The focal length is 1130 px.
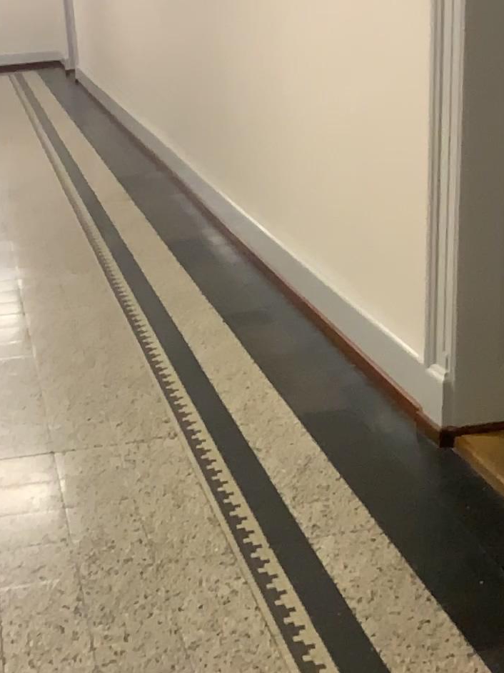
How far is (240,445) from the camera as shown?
3.56 metres

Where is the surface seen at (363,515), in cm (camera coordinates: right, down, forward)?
(30, 49, 307)

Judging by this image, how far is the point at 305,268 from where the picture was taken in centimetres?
477

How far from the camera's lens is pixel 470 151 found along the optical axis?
10.3 feet

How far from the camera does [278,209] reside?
5039 millimetres

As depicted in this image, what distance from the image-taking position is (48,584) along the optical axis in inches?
110

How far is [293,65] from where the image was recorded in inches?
177

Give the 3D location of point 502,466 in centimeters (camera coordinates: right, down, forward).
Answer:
(72, 38, 328)

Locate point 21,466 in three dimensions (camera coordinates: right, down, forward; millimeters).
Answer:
(-716, 403, 3473)

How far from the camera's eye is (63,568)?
2.87m

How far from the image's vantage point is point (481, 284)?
3283 millimetres

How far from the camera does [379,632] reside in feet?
8.28
